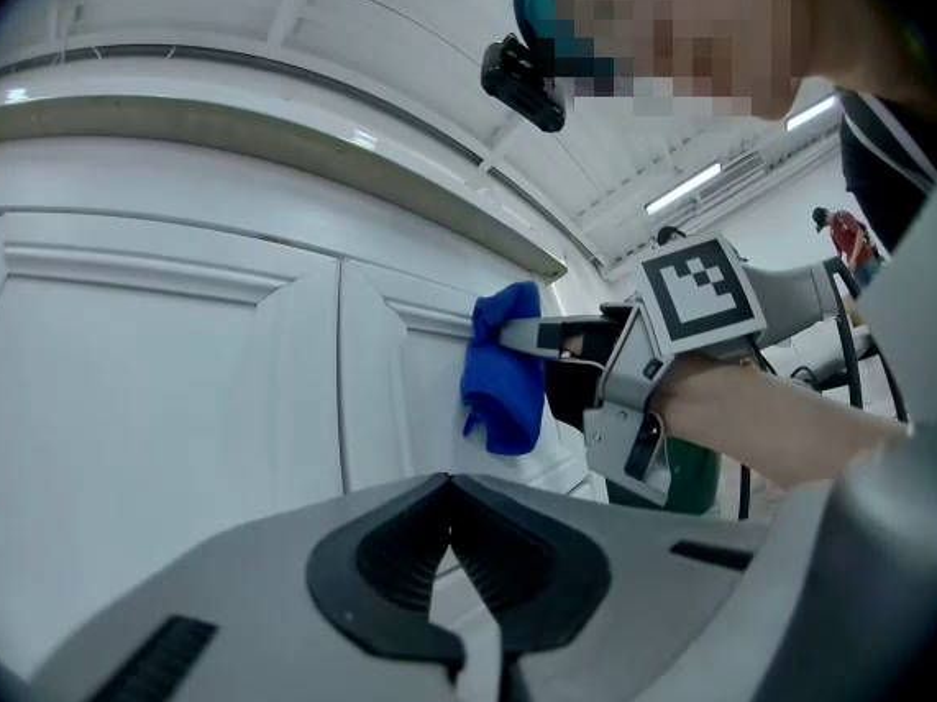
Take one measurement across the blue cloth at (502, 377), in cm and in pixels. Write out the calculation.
True size ≈ 13.9 cm
Edge pixels: (502, 291), (502, 453)
Apparent size = 453 - 291 = 162 px
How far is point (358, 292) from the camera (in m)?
0.17
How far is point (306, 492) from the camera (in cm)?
11.2
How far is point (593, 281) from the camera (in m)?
2.94
